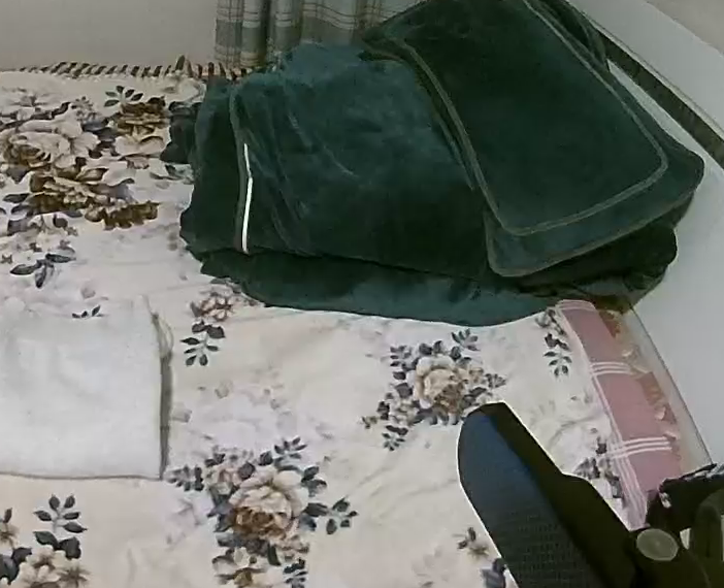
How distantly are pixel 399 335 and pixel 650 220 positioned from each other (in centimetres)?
45.6

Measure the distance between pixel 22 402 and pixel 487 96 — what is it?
88.2 centimetres

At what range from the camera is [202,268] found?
99.6cm

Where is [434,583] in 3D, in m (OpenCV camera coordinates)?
(0.103, 0.338, 0.696)

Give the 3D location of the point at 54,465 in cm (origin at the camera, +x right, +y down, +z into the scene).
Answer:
(-35.7, 21.7, 68.1)

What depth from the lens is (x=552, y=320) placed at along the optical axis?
1.074m

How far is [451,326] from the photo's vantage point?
3.334ft

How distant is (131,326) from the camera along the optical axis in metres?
0.858

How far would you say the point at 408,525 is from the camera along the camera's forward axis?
2.455ft

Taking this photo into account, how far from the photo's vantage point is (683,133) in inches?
42.08

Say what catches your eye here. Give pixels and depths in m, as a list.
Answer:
- white folded cloth (68, 397): 0.749 m

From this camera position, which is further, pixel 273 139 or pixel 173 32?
pixel 173 32

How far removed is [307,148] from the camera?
989 mm

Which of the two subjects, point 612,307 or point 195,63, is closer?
point 612,307

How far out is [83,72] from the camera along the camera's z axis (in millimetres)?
1407

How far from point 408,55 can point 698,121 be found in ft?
1.890

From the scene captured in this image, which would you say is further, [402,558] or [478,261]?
[478,261]

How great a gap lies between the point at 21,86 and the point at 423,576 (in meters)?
1.385
